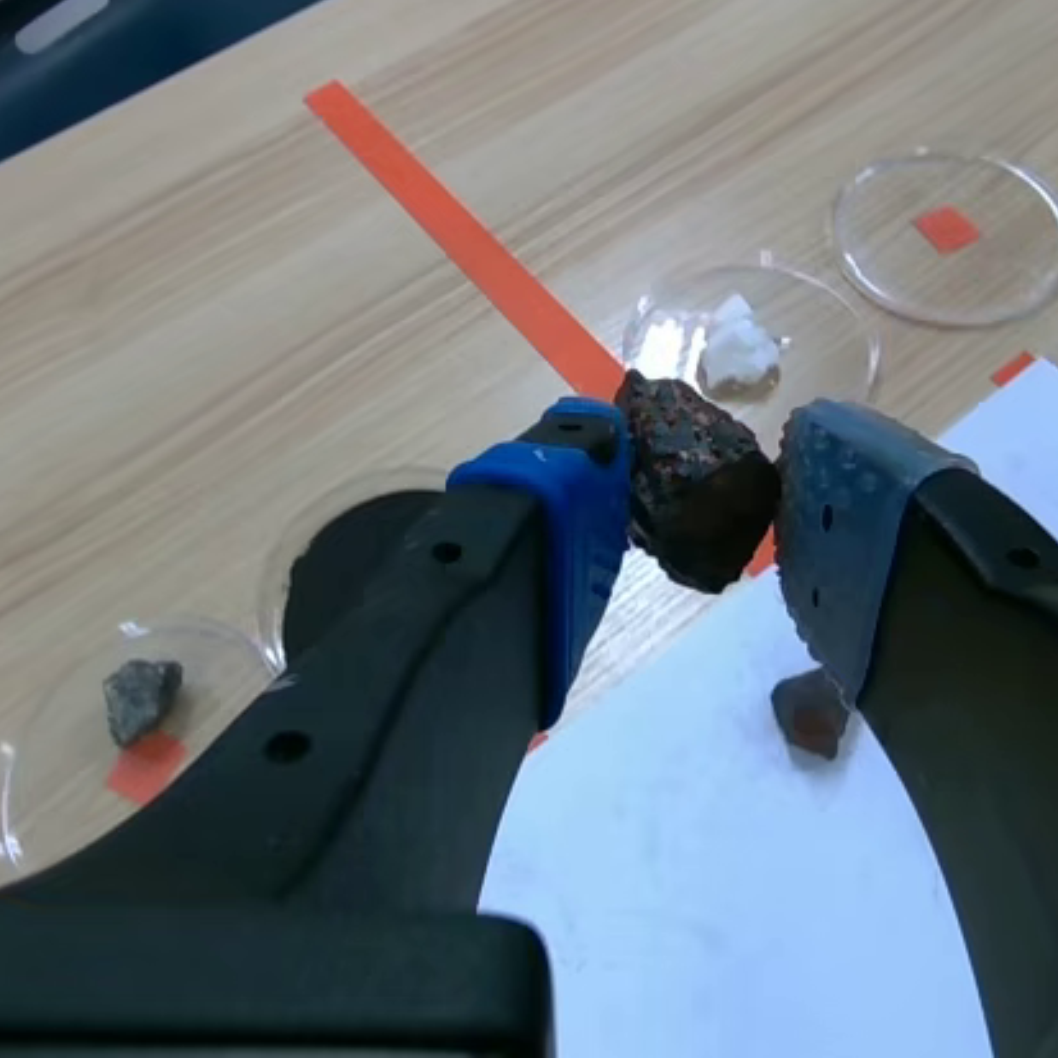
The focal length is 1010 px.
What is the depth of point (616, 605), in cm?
32.5
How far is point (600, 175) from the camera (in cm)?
43.4
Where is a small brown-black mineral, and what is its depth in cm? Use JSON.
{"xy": [703, 480], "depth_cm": 14.6}
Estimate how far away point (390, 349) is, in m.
0.39
